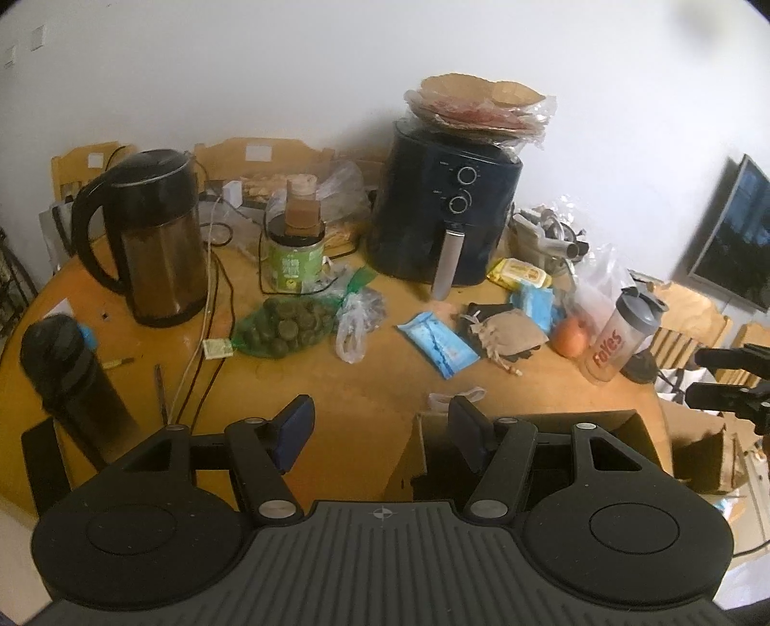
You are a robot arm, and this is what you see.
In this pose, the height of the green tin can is 111 mm.
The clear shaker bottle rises 180 mm from the work surface.
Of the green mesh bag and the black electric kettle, the green mesh bag is less tall.
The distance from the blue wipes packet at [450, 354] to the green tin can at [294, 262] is 280 mm.
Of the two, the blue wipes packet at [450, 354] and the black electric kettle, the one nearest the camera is the black electric kettle.
